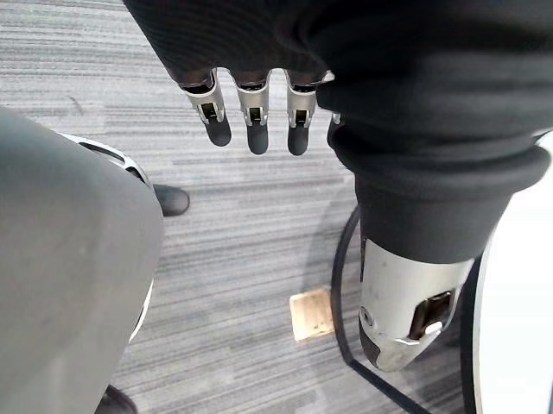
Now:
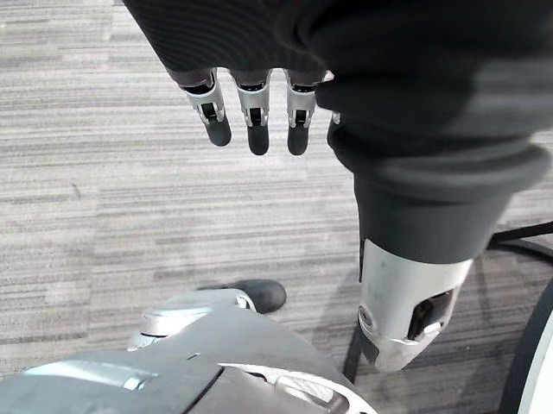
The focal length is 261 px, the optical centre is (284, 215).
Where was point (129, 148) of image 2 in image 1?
[128, 61]
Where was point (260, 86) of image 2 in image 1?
on the gripper
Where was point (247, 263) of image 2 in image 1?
[259, 184]
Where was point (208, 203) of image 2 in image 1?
hidden
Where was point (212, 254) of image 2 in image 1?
[228, 175]
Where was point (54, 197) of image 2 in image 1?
[51, 111]
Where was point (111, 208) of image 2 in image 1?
[121, 126]
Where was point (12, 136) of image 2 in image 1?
out of view
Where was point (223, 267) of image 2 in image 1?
[239, 187]
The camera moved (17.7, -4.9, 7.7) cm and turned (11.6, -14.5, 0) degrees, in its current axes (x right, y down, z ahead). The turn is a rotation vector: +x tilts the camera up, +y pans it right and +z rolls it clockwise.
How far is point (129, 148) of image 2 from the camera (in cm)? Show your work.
In image 1: (128, 61)
Lens distortion: small
Without the rotation = (128, 61) rotated by (-11.6, 14.5, 0) degrees = (216, 137)
Parallax in x = 216 - 129 = 87 px
Pixels from centre = 216 - 284 = -68 px
Depth = (focal length · move right - pixels from centre · move ahead) / parallax = (261 · 17.7 - (-68) · 7.7) / 87 = (4619.7 - (-523.6)) / 87 = 5143.3 / 87 = 59.1 cm
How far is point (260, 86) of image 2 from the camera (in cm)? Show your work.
In image 1: it moves with the camera, so can't triangulate
Depth ≈ 14.7 cm
